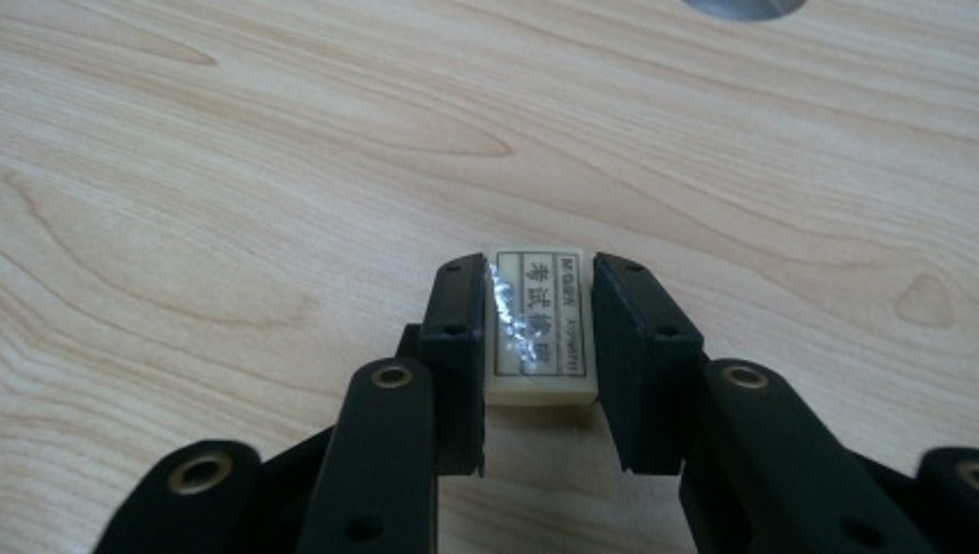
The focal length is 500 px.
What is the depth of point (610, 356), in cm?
8.2
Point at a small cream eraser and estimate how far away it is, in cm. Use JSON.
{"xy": [539, 275], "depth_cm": 9.4}
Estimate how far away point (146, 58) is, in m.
0.16
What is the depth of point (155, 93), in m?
0.15
